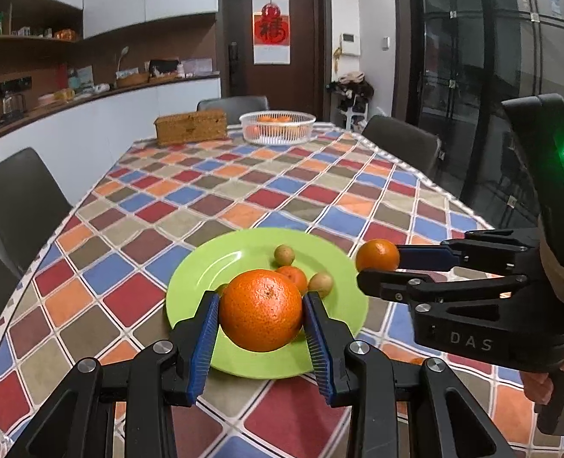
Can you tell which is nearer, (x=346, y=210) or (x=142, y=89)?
(x=346, y=210)

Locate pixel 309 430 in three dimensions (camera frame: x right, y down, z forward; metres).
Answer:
(0.026, 0.162, 0.167)

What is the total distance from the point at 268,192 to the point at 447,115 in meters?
1.576

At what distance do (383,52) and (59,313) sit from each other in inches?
91.55

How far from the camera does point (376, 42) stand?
167.4cm

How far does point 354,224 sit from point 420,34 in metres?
1.884

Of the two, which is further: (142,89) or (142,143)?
(142,89)

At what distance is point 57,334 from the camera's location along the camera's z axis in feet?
0.685

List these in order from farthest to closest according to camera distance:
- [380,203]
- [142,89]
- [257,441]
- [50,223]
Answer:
1. [142,89]
2. [50,223]
3. [380,203]
4. [257,441]

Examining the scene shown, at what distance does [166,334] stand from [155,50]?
2.184m

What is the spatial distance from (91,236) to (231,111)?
98.7cm

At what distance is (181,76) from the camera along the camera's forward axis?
5.383 feet

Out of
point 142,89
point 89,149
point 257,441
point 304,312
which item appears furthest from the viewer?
point 142,89

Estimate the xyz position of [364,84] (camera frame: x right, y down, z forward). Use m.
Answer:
(0.718, -1.210, 1.903)

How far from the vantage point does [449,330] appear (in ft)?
0.268

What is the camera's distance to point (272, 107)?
2.262 meters

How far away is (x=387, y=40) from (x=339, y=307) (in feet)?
7.007

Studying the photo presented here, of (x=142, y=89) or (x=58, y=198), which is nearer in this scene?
(x=58, y=198)

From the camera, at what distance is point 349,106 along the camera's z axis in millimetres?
1988

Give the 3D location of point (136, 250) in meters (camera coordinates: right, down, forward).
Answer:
(-0.219, 0.032, 0.353)

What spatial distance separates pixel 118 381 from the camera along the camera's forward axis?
0.057 metres

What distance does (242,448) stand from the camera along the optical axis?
0.151m

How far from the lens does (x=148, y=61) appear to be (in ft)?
5.189
